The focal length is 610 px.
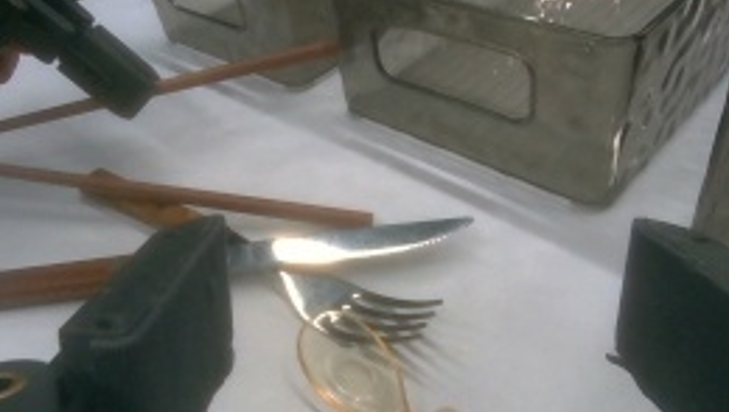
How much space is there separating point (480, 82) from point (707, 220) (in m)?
0.141

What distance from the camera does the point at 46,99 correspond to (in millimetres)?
394

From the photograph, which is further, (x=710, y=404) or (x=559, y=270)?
(x=559, y=270)

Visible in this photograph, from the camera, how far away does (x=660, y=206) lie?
246 millimetres

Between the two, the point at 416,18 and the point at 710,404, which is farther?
the point at 416,18

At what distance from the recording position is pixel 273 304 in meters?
0.236

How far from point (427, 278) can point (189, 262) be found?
0.530 feet

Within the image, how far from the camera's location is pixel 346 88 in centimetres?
31.8

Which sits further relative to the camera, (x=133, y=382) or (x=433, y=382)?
(x=433, y=382)

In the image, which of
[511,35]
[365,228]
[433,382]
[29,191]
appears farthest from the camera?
[29,191]

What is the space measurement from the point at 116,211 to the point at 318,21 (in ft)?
0.488

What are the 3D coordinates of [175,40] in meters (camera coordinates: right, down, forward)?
(-0.132, -0.116, 0.428)

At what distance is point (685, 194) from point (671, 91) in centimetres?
4.3

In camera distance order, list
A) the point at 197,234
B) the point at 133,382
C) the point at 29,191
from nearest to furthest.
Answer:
the point at 133,382 < the point at 197,234 < the point at 29,191

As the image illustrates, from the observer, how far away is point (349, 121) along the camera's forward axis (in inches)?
12.78

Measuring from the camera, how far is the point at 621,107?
0.217 m

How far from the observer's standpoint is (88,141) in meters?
0.347

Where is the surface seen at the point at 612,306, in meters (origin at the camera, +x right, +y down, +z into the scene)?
(0.087, 0.035, 0.212)

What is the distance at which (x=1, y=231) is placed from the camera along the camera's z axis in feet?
0.969

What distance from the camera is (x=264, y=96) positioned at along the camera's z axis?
1.173 ft

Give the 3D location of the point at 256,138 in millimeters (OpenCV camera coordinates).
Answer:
(-57, -36, 325)

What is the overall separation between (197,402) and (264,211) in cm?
18.3

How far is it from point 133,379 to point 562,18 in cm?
36.7
